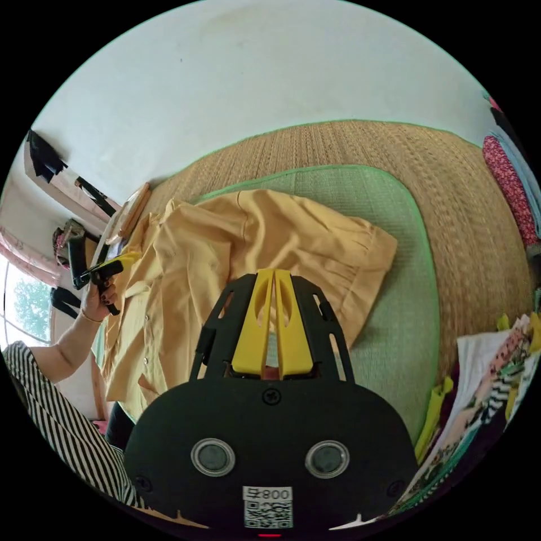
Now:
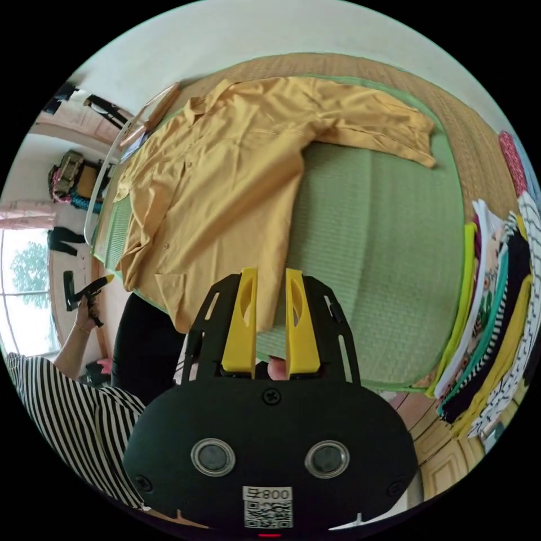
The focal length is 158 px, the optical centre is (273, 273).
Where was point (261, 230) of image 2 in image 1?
hidden
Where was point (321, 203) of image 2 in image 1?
hidden
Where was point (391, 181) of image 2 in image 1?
hidden
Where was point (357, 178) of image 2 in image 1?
hidden
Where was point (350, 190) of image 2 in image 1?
hidden
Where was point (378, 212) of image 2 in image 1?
hidden
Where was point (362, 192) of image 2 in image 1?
hidden
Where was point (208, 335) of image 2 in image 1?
on the gripper
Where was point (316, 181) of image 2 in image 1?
hidden
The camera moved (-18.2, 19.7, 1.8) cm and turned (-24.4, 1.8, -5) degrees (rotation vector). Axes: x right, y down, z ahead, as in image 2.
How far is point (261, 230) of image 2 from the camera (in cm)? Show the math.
Match in image 1: hidden, so can't triangulate
Depth by eye ≈ 26.4 cm
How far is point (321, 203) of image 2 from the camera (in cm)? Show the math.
Match in image 1: hidden, so can't triangulate
Depth by eye ≈ 23.6 cm
